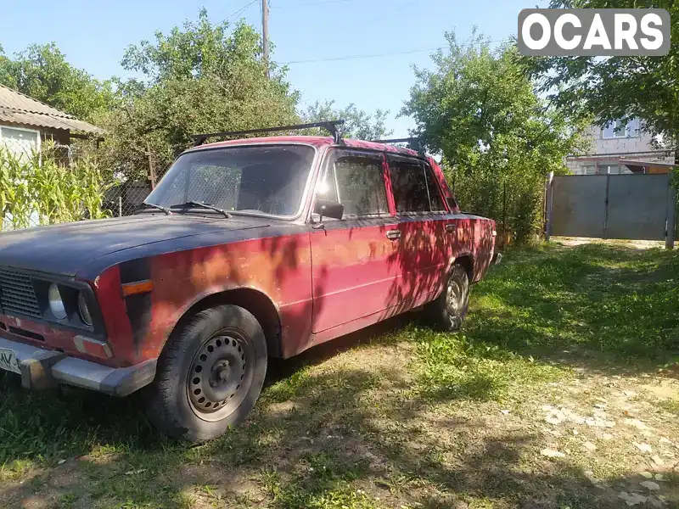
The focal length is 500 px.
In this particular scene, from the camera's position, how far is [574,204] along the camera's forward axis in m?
15.4

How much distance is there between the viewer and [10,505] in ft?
7.95

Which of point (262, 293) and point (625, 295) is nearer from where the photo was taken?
point (262, 293)

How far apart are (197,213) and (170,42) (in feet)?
72.3

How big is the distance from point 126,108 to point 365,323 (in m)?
13.0

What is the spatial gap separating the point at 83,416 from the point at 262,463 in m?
1.30

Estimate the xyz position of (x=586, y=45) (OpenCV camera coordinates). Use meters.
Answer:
(4.57, -3.86, 9.27)

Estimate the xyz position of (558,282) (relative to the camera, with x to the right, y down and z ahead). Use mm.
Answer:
(3726, 485, 8562)

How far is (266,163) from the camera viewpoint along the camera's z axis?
3852 mm

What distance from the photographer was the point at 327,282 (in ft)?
12.0

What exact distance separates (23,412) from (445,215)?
13.4 feet

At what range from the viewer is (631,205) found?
14.7 metres

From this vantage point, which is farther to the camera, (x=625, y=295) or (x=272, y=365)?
(x=625, y=295)

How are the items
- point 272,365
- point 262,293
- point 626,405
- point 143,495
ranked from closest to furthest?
point 143,495 → point 262,293 → point 626,405 → point 272,365

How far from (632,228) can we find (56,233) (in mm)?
15487

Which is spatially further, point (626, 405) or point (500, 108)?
point (500, 108)

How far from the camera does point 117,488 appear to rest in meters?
2.54

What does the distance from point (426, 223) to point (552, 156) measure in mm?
16857

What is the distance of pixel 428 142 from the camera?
21.3 m

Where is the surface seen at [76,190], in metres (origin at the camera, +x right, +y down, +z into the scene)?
(-3.33, -0.81, 6.37)

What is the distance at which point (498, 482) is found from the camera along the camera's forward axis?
2.71m

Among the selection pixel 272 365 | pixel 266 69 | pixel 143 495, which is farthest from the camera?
pixel 266 69

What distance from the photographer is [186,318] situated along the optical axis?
2.87m
